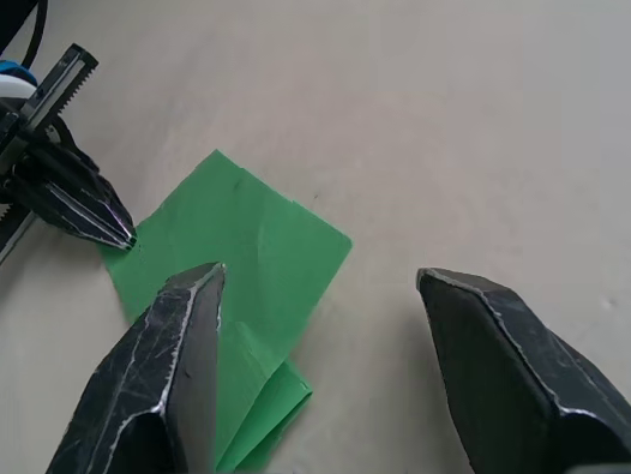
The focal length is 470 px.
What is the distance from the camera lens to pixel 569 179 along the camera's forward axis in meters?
0.10

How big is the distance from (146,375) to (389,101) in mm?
114

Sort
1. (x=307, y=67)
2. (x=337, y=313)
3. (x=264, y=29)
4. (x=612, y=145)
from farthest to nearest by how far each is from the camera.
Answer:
(x=264, y=29)
(x=307, y=67)
(x=337, y=313)
(x=612, y=145)

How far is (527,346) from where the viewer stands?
6.7cm

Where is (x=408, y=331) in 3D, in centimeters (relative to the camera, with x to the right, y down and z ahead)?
(2.2, 2.2, 11.3)

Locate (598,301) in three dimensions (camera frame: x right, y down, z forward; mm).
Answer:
(54, 12, 93)

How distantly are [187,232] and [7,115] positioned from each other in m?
0.10

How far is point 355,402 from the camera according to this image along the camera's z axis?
0.11 meters

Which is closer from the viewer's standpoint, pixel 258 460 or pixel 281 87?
pixel 258 460

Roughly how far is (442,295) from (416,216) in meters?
0.04

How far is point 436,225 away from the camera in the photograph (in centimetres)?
11.9

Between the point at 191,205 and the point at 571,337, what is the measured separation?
0.454 feet

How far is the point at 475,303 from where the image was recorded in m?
0.08

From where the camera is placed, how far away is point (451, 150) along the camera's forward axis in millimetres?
126

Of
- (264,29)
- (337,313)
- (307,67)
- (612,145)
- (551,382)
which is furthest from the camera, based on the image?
(264,29)

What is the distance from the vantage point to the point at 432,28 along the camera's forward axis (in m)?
0.15

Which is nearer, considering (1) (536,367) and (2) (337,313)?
(1) (536,367)

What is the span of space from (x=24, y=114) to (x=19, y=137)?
0.01 m

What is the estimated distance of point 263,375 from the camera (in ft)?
0.41

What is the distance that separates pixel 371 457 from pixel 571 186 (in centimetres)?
7.4

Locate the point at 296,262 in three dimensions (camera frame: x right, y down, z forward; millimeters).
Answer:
(-6, 7, 139)

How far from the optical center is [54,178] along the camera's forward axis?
0.20m

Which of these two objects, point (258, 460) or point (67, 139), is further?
point (67, 139)
